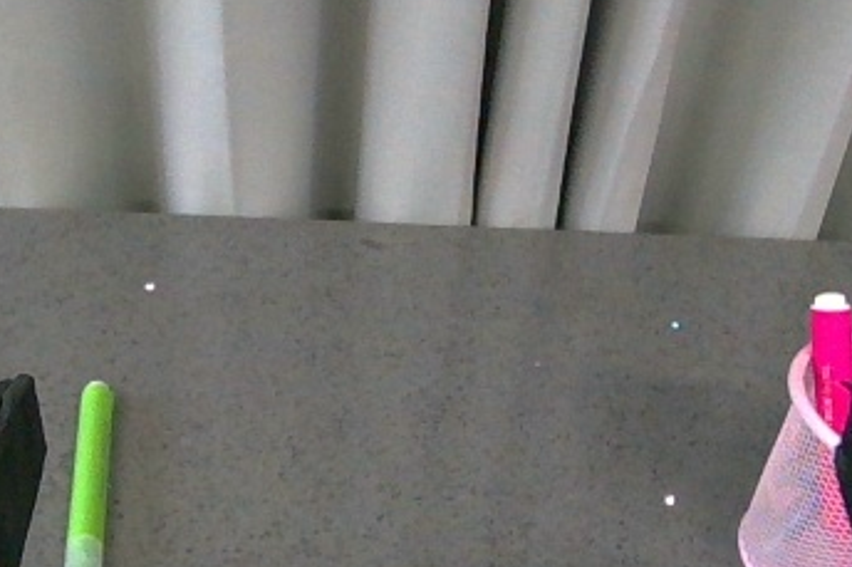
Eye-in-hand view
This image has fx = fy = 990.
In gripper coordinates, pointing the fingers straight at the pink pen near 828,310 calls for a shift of 17 cm to the right and 14 cm down.
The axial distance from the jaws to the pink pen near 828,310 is 22 cm.
